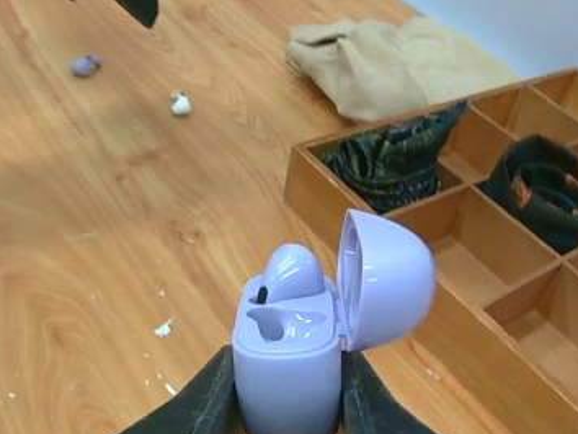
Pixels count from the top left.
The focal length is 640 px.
**Width of the pale earbud seen at column 294, row 276 greater than 1.1 in?
[1] Yes
[2] No**
2

**Can you estimate how far the pale earbud seen at column 294, row 276 is from the beige cloth seen at column 377, row 69?
[1] 17.0 in
[2] 3.7 in
[3] 7.9 in**
1

**Distance between the wooden tray seen at column 559, row 341 and the charging case seen at column 289, row 343 please
[1] 8.2 in
[2] 13.3 in**
2

